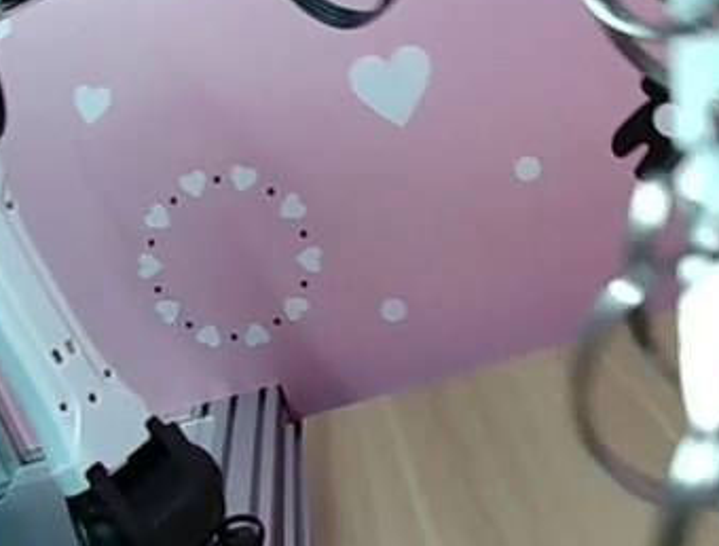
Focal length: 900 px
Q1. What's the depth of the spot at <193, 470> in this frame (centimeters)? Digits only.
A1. 48.8

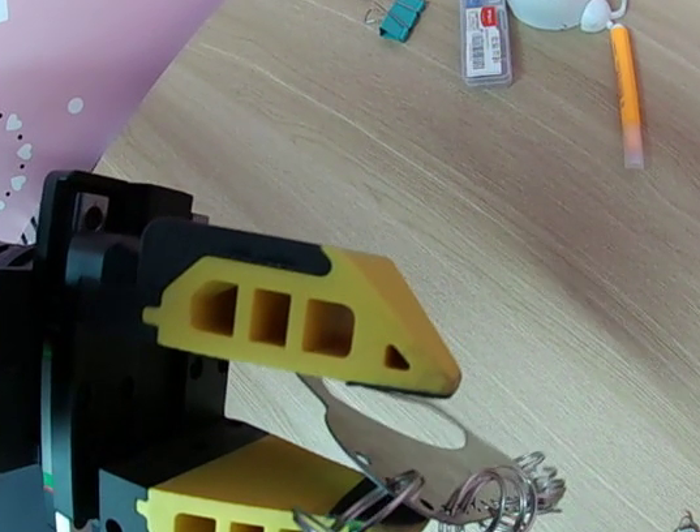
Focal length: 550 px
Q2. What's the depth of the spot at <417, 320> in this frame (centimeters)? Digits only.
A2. 10.3

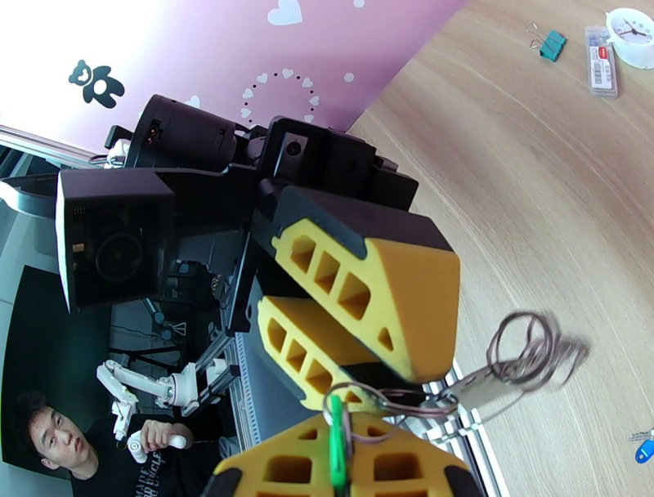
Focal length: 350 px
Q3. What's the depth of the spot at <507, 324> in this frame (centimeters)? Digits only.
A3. 34.9

